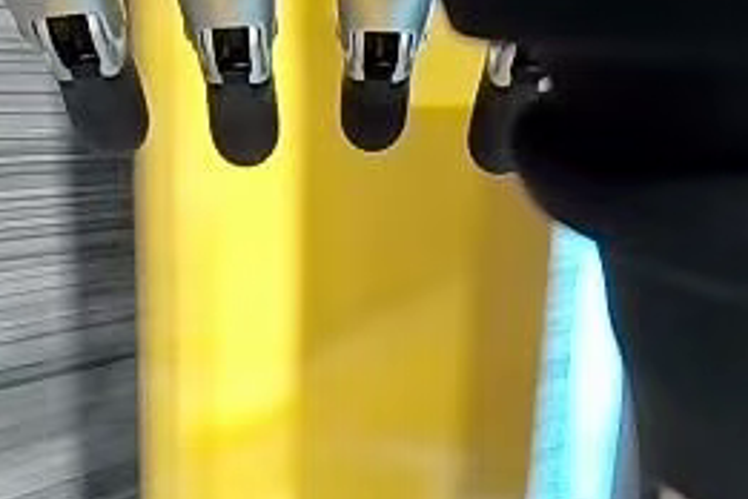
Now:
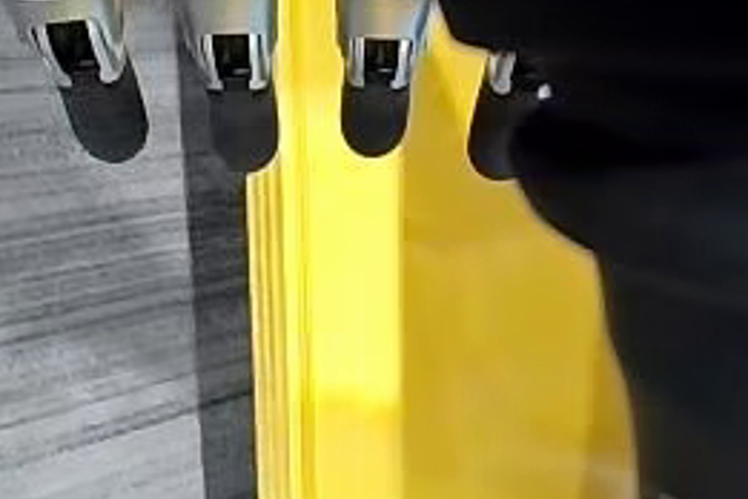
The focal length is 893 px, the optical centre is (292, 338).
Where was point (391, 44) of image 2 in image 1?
on the gripper
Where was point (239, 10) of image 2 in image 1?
on the gripper
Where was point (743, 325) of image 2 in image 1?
on the gripper
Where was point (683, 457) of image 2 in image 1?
on the gripper
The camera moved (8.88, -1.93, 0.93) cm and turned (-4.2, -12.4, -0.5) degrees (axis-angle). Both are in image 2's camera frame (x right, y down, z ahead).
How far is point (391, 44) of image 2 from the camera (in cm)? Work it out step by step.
In image 1: it moves with the camera, so can't triangulate
Depth ≈ 16.5 cm
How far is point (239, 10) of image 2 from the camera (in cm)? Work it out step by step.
In image 1: it moves with the camera, so can't triangulate
Depth ≈ 15.2 cm
